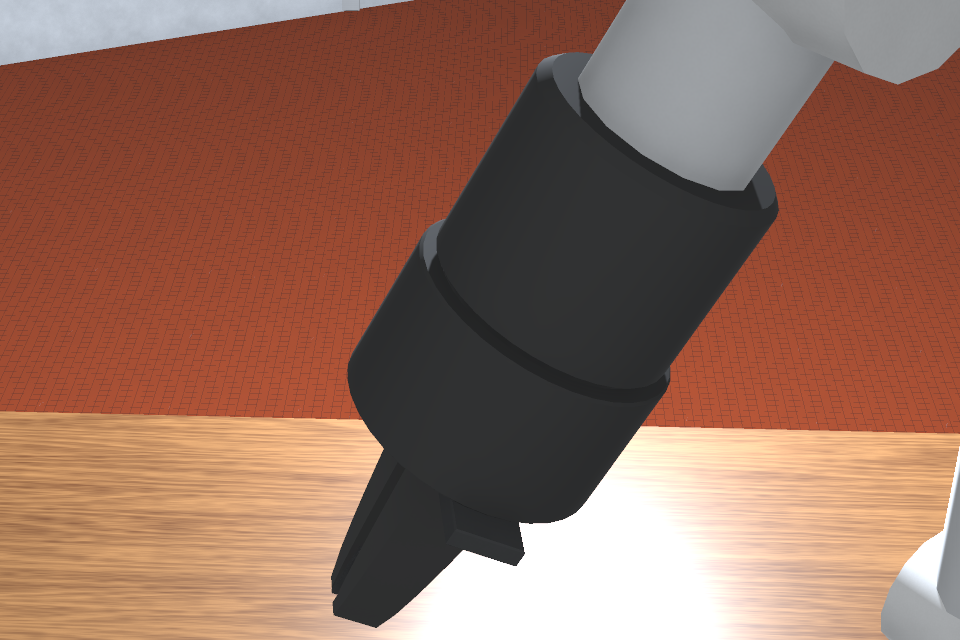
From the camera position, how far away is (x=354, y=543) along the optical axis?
19.97 inches

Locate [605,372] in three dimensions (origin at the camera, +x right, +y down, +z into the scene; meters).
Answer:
(0.033, 0.014, 0.429)

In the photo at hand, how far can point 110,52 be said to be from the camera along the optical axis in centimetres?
369.6

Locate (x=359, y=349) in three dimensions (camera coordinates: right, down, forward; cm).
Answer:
(-3.4, 0.8, 46.6)

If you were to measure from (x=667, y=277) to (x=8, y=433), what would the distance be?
888mm

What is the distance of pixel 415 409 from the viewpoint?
17.33 inches

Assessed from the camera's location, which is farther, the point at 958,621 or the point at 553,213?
the point at 958,621

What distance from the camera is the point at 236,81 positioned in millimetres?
3578

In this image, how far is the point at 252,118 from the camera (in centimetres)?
342.9

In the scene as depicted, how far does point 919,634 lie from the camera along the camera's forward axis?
0.852m

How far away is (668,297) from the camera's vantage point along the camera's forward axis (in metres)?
0.418

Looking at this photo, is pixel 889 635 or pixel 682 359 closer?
pixel 889 635

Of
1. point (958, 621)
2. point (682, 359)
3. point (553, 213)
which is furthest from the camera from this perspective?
point (682, 359)

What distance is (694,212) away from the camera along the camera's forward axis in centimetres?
40.3

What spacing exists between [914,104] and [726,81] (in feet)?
10.762

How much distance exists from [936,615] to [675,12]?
536 mm

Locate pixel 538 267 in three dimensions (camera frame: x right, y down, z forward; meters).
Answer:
(0.015, -0.013, 0.416)

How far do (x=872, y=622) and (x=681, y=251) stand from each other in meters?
0.705

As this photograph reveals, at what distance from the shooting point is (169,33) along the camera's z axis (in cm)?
375.8

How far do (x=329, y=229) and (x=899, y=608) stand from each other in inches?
89.23

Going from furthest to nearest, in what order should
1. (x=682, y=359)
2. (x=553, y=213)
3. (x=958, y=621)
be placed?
(x=682, y=359)
(x=958, y=621)
(x=553, y=213)

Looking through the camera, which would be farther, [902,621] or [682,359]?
[682,359]

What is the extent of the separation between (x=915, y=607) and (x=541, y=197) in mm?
520
